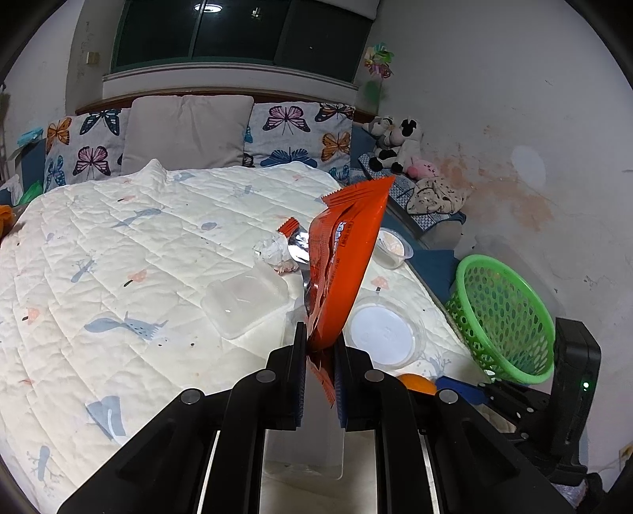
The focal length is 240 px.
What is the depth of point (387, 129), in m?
1.20
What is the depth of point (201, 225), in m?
0.32
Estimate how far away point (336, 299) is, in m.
0.10
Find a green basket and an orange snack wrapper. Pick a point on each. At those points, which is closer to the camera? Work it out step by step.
Green basket: at (504, 322), depth: about 41.4 cm
Orange snack wrapper: at (341, 236), depth: about 10.5 cm
Depths: 10.5 < 41.4
Closer: orange snack wrapper
